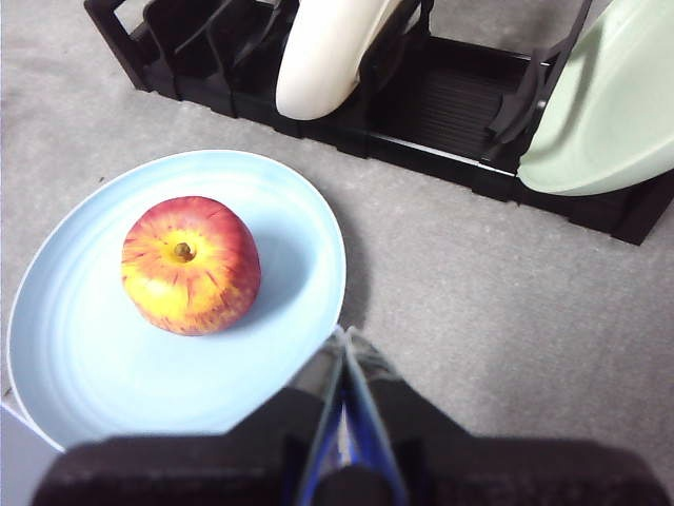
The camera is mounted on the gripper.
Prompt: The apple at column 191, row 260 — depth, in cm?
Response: around 24.2 cm

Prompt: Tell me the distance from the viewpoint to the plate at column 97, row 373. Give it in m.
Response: around 0.278 m

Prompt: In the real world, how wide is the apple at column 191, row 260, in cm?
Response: around 6.8 cm

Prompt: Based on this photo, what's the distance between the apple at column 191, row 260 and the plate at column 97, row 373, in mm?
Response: around 100 mm

